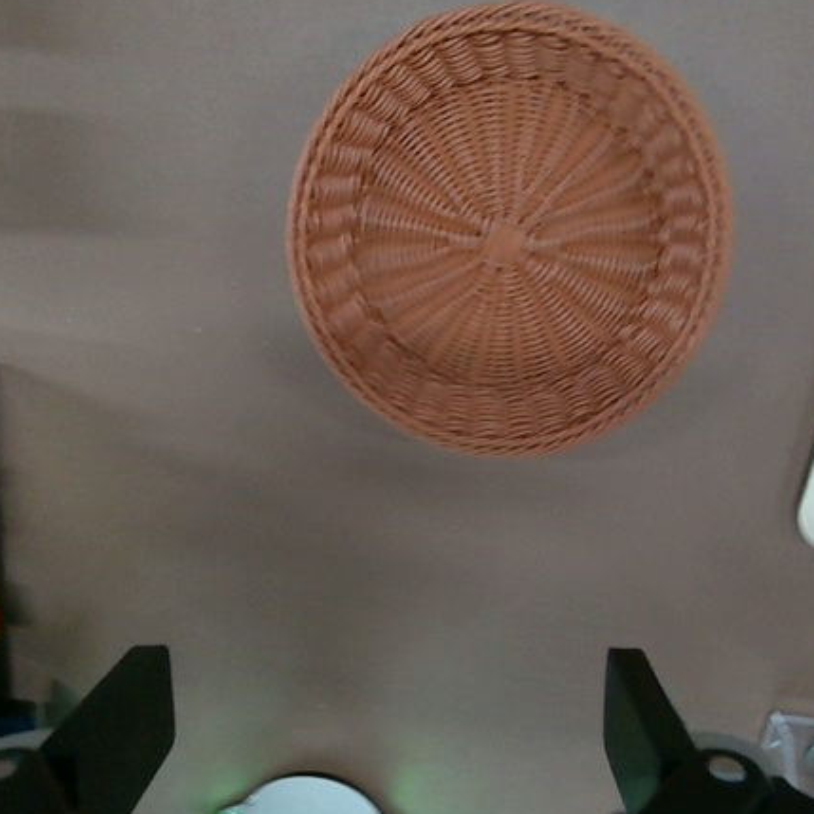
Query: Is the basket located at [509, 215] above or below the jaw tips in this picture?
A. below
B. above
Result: B
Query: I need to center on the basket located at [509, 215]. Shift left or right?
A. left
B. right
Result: B
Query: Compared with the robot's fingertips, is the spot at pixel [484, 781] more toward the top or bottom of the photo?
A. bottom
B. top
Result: A
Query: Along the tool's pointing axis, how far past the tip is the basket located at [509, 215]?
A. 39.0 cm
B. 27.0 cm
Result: A
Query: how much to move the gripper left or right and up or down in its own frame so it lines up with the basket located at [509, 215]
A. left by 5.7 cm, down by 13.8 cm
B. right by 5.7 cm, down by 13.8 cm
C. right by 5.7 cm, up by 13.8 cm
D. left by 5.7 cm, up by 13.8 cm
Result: C
